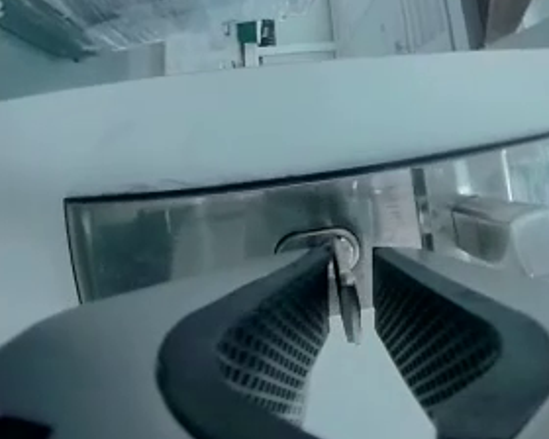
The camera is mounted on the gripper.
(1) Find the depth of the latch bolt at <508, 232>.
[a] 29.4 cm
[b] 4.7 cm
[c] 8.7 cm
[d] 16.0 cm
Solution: [c] 8.7 cm
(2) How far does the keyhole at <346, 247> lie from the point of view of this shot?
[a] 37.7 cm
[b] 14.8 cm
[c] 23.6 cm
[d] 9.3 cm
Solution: [b] 14.8 cm
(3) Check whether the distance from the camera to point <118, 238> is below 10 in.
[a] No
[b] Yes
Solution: [b] Yes
